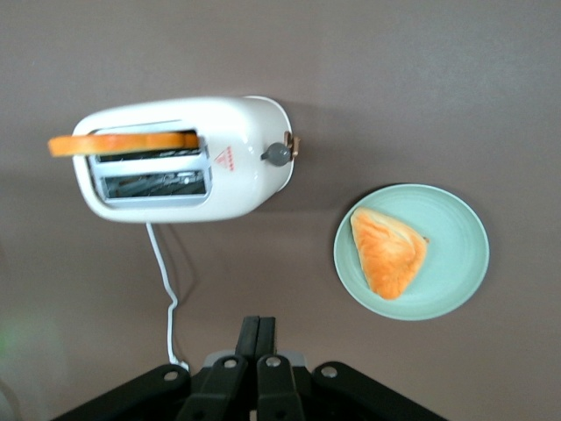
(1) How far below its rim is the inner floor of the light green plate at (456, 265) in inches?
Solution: 0.5 in
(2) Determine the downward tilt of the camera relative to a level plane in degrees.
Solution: 69 deg
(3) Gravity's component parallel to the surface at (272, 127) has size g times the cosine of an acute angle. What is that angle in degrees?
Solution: 1 deg
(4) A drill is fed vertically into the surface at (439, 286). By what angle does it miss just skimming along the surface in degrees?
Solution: 83 deg
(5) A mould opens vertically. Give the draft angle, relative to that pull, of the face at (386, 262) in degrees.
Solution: 80 deg
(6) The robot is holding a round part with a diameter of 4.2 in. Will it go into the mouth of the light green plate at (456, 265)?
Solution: yes
